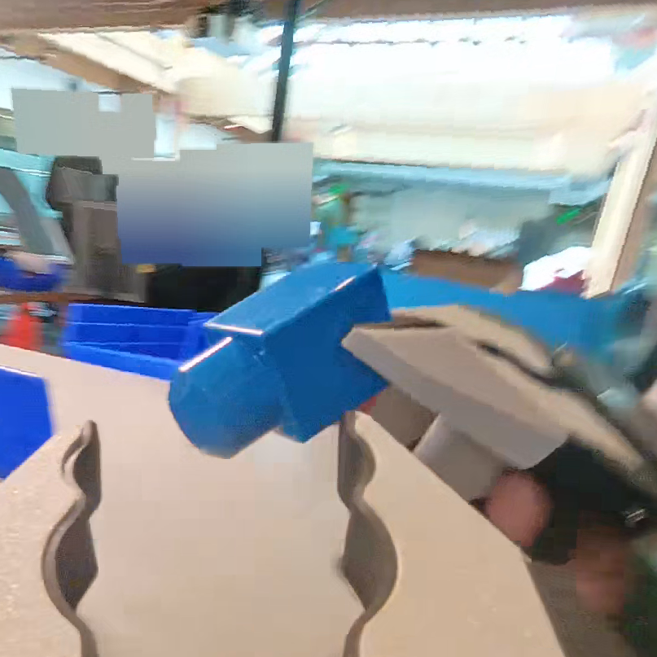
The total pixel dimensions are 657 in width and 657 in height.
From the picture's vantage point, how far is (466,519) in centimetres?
10.2

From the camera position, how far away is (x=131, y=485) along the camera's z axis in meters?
0.438

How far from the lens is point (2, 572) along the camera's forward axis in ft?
0.261

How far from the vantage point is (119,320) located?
3.072 feet

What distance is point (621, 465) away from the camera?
7.62 inches

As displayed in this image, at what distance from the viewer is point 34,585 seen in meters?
0.078

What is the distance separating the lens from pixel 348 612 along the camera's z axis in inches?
12.65
